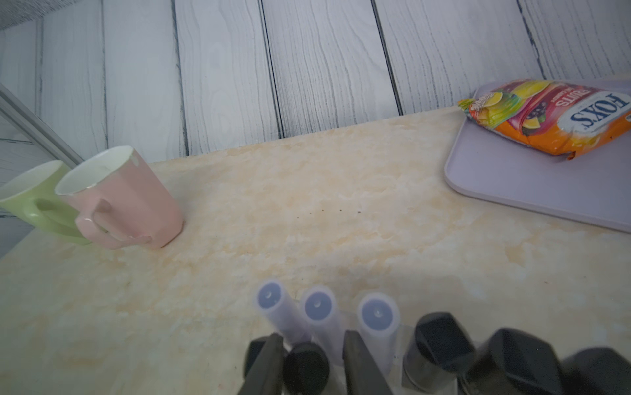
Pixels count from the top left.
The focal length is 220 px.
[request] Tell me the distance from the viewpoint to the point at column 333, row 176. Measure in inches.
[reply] approx. 12.2 in
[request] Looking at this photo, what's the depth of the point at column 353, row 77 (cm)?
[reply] approx. 36.6 cm
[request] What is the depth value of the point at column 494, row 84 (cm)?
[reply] approx. 34.7 cm
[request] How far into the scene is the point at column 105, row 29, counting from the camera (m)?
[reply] approx. 0.367 m
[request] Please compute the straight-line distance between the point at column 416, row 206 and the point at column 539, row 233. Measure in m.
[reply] approx. 0.103 m
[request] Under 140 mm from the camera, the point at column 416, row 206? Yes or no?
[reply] no
